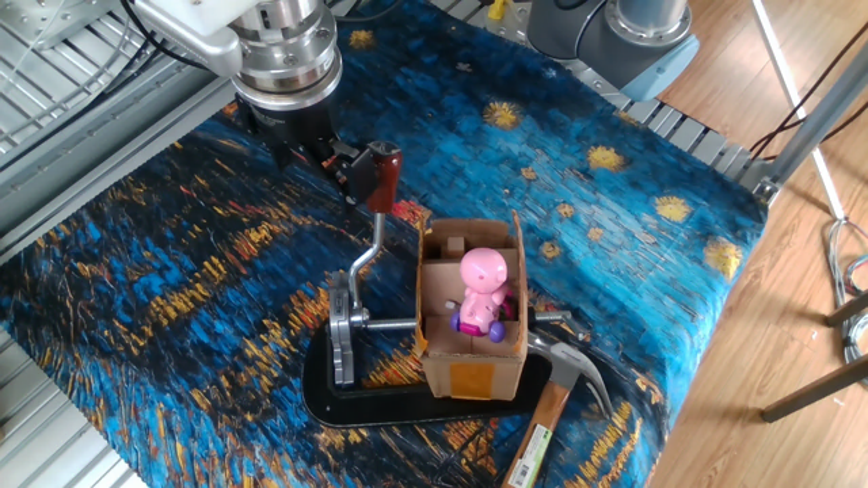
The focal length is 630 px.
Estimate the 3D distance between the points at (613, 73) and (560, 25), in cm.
11.1
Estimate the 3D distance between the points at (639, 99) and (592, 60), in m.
0.091
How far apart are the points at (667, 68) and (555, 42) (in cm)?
18.9
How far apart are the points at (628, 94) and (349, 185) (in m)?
0.519
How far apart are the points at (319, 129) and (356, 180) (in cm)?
5.7
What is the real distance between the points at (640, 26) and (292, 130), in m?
0.522
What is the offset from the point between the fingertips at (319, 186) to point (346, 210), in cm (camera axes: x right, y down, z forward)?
3.2, 2.7, -2.9
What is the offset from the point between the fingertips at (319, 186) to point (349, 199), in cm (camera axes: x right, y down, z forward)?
3.7, 1.7, -4.4
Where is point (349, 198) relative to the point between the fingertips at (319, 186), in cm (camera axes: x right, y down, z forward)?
3.7, 1.6, -4.6
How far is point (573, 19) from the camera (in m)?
0.912
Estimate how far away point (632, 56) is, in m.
0.854
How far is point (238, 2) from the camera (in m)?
0.411
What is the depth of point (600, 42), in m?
0.892
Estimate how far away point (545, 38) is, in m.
0.974
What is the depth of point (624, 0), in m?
0.806
